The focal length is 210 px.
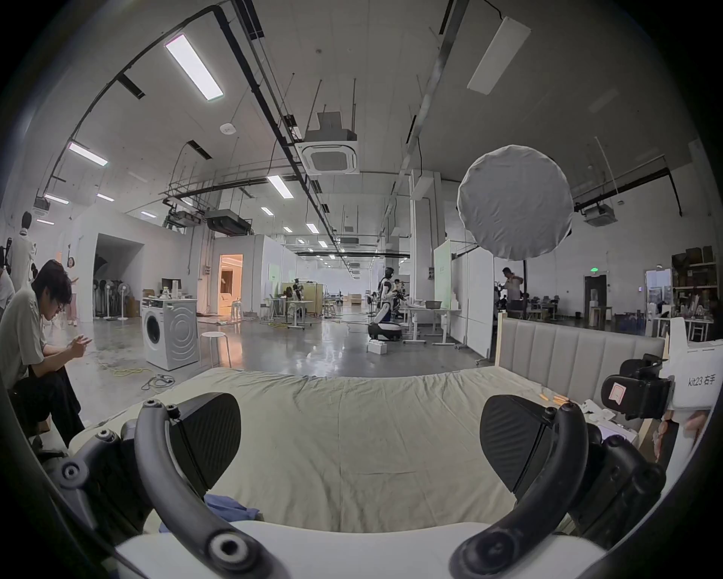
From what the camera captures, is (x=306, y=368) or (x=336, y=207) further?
(x=336, y=207)

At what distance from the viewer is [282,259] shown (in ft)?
25.419

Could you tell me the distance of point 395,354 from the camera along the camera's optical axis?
135.76 inches

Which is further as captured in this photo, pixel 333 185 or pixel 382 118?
pixel 333 185

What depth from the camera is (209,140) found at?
4072 millimetres

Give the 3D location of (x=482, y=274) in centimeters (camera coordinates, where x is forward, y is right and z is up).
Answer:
(300.6, 188.7, 24.1)

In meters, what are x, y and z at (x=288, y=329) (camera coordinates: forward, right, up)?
(5.503, -1.983, -1.045)

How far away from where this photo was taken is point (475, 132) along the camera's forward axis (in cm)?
401.1

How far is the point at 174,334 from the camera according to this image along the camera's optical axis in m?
1.843

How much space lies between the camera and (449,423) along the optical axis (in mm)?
697

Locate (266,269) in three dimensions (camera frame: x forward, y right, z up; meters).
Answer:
(7.085, -3.374, 0.733)

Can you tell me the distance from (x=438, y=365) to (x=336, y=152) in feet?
11.932

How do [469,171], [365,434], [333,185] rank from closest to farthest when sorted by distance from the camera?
[365,434] → [469,171] → [333,185]

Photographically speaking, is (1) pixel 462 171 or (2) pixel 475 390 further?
(1) pixel 462 171

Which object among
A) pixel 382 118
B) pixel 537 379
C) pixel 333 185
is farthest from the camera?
pixel 333 185

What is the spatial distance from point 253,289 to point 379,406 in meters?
7.056

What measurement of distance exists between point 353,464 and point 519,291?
510.8cm

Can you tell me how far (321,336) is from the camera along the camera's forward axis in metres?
4.844

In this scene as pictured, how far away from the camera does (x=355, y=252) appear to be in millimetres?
8126

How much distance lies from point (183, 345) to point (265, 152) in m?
5.691

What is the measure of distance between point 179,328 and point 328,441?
244.5 cm

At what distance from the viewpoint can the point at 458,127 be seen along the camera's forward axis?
3.988m

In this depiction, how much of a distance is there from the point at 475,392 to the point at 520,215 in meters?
1.146
